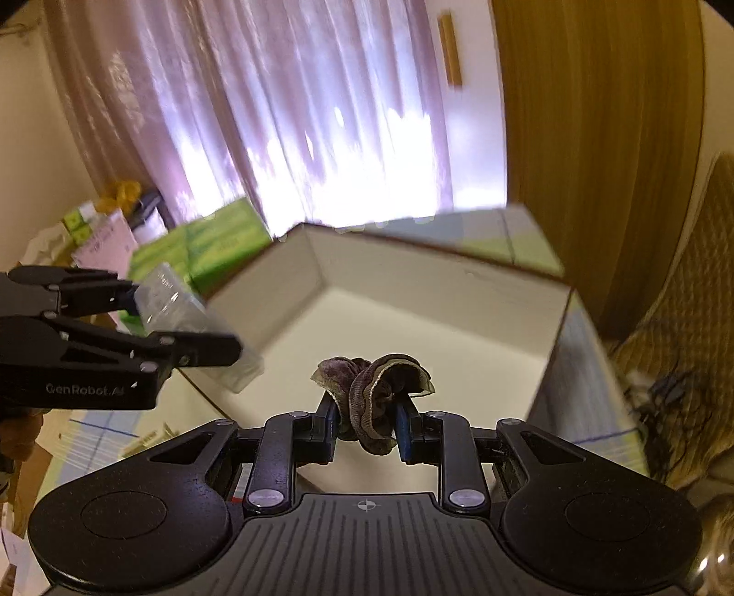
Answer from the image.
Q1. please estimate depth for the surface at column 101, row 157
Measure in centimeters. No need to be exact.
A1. About 132 centimeters from the camera.

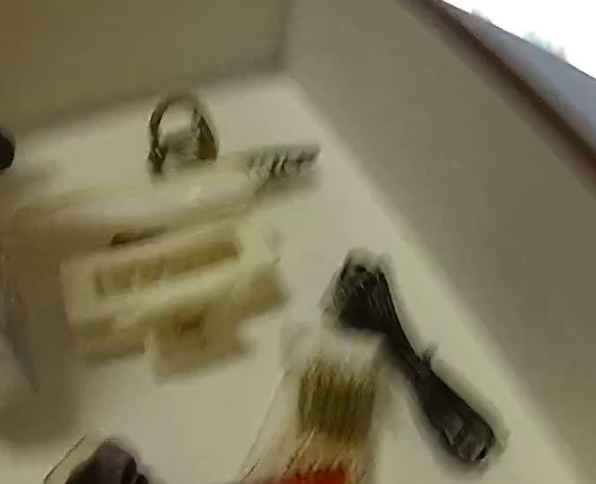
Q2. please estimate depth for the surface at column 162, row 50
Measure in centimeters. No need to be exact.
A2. About 34 centimeters from the camera.

